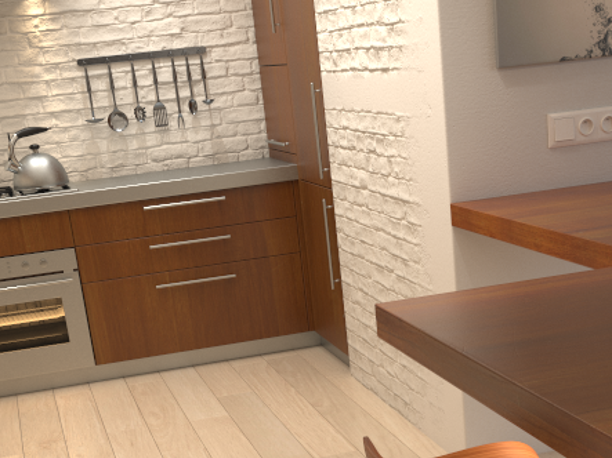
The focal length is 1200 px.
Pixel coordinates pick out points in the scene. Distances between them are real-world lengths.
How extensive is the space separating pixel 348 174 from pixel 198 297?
1.24m

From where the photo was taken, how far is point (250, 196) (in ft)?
20.0

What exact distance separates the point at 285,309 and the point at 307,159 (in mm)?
779

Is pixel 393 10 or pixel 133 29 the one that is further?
pixel 133 29

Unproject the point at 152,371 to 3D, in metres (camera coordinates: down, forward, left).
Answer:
(0.71, 6.12, 0.77)

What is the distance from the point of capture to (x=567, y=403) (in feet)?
5.73

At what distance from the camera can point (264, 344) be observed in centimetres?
625

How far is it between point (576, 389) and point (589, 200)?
2.07m

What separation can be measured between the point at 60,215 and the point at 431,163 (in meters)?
2.30

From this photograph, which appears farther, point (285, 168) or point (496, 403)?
point (285, 168)

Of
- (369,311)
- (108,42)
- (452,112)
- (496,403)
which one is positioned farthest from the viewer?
(108,42)

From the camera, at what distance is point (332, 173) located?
550cm

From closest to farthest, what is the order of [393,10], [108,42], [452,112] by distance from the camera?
1. [452,112]
2. [393,10]
3. [108,42]

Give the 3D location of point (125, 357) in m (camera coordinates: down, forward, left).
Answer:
(0.63, 6.03, 0.90)

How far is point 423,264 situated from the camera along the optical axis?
4423 mm

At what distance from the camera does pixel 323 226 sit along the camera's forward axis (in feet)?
18.9

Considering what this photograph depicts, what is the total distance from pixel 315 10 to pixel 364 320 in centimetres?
129

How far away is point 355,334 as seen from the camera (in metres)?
5.46

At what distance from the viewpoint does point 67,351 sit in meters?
5.96

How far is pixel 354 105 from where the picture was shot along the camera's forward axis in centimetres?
503

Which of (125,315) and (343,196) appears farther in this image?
(125,315)

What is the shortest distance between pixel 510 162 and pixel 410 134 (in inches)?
16.6

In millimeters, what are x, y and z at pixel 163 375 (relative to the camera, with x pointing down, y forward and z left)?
(716, 6033, 709)
